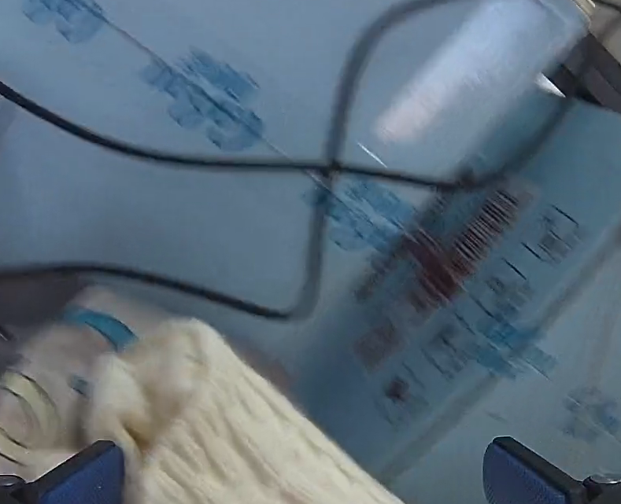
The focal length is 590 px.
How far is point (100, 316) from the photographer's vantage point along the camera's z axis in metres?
0.210

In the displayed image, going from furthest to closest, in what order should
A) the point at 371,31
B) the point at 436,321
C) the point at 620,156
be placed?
the point at 436,321 → the point at 620,156 → the point at 371,31

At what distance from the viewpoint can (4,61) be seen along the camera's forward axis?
23.8 centimetres

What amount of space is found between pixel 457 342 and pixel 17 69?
258 millimetres

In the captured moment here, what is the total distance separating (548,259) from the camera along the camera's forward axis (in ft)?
0.923

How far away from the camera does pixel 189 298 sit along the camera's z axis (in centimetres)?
25.9

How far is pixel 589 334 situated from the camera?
27.5 cm

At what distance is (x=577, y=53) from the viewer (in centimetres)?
28.6

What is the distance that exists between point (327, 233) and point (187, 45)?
10.1 cm

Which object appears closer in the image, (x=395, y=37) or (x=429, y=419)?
(x=395, y=37)

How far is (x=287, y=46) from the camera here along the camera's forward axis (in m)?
0.237

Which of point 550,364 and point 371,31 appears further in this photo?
point 550,364

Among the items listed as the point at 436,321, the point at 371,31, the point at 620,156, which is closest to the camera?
the point at 371,31

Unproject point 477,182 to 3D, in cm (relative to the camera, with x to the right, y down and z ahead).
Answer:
(10.7, -4.5, 36.7)

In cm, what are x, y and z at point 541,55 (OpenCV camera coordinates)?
(10.1, -8.8, 23.5)

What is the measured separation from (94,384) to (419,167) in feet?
0.515

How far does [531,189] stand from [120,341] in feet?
0.780

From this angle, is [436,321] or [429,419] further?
[436,321]

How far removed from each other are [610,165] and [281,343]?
0.191 m

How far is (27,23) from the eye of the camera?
0.234 m

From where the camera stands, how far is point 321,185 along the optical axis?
250mm

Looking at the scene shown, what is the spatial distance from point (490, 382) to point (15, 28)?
11.13 inches

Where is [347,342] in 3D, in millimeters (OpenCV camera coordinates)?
(25, 60, 389)
